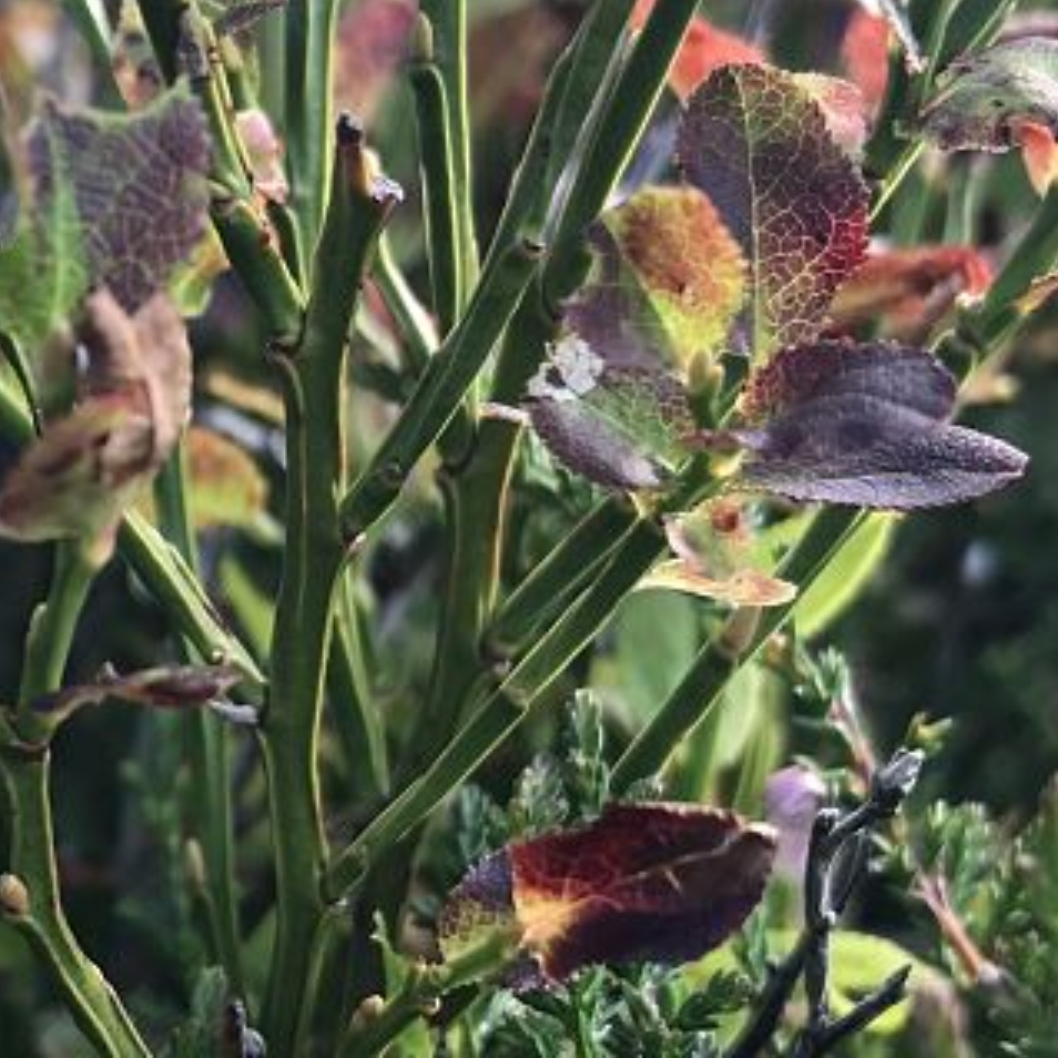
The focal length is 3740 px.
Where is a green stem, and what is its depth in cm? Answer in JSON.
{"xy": [500, 710], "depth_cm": 13.2}
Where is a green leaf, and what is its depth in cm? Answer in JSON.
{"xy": [776, 194], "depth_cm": 12.9}
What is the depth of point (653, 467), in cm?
12.5
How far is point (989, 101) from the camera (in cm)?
13.2
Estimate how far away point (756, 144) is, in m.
0.129
